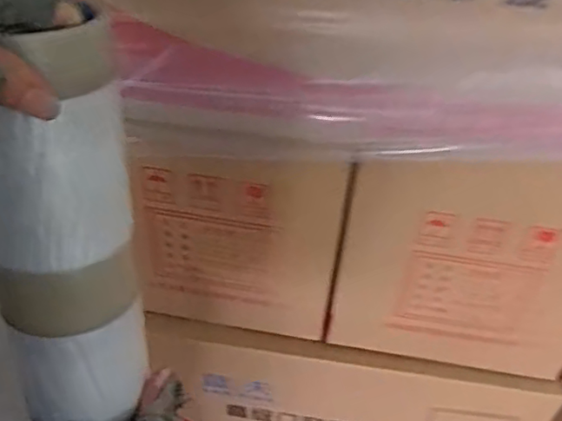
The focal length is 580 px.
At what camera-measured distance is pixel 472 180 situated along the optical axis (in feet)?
1.75

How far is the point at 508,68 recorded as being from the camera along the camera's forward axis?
451 mm

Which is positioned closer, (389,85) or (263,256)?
(389,85)

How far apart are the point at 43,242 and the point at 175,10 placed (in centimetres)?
23.5

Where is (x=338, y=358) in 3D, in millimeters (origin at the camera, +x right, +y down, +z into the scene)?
(74, 193, 750)

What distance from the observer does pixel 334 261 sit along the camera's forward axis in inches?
25.50

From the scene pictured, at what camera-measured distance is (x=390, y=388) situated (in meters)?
0.77

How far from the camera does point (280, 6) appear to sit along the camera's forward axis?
0.45m

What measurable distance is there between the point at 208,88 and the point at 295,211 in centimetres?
16.4

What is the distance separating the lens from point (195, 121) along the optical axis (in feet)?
1.74

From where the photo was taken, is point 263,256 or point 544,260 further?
point 263,256

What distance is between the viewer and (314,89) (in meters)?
0.49

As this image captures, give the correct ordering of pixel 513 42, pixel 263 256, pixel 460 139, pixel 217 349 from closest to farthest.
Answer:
pixel 513 42
pixel 460 139
pixel 263 256
pixel 217 349

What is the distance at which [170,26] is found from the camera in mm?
476

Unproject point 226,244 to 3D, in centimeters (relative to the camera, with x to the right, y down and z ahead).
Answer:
(-6.2, 3.8, 65.8)

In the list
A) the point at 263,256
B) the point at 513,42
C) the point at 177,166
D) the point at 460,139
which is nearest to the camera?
the point at 513,42

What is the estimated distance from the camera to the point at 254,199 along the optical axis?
0.60 m

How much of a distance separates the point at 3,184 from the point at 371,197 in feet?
1.17

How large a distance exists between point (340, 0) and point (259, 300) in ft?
1.28

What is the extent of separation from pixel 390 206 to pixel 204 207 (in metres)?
0.20

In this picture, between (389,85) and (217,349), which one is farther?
(217,349)

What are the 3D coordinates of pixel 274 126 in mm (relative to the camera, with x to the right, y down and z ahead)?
(-5, -75, 520)

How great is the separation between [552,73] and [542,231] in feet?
0.60
